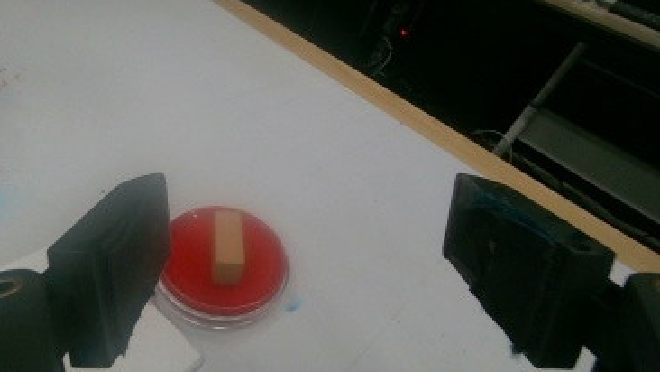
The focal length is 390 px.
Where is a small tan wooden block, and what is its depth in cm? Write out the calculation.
Location: (228, 262)
Edges: (229, 212), (229, 284)
Span in pixels = 284 - 212 = 72 px
True span ≈ 4.0 cm
Distance = focal length * true span / span in pixels = 390 * 4.0 / 72 = 21.7 cm
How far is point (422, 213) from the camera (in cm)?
32.6
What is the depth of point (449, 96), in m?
1.736
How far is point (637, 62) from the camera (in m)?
0.901
